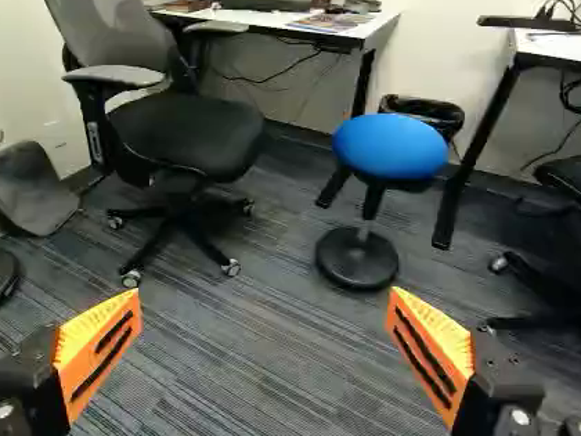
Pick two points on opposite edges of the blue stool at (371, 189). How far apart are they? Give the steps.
True size: about 60.1 cm
Endpoints: (332, 280), (404, 116)
Size in pixels = sqrt((404 - 332)^2 + (280 - 116)^2) = 179 px
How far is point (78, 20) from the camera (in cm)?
88.7
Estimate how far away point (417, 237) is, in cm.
148.0
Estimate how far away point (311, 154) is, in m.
2.045
